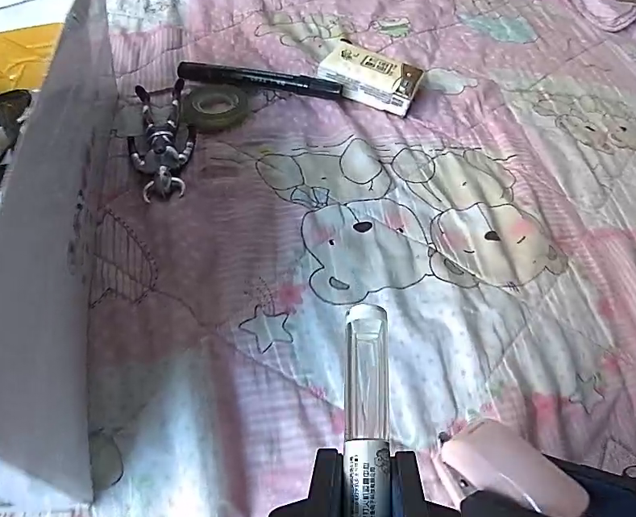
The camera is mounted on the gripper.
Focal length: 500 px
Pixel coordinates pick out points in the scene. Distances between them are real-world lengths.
How far is pixel column 549, row 118 to pixel column 198, row 388?

37.9 centimeters

Which of these is closer to the viewer: pixel column 275, row 194 or pixel column 434, row 90?

pixel column 275, row 194

What's the straight distance from pixel column 555, row 237 over to pixel column 434, row 90?

17.0 centimeters

Has pixel column 198, row 388 got more than 54 centimeters of space between it and the camera? Answer yes or no.

no

Work out how far pixel column 34, row 393 is from the camera's viewpoint.

15.3 centimeters

Which is nearer to the camera, would you say: pixel column 496, row 373 or pixel column 549, row 118?

pixel column 496, row 373

How much distance lies between pixel column 496, row 373 and pixel column 34, row 393, point to point?

22.6 centimeters

Range to pixel column 555, row 237?

32.2 centimeters

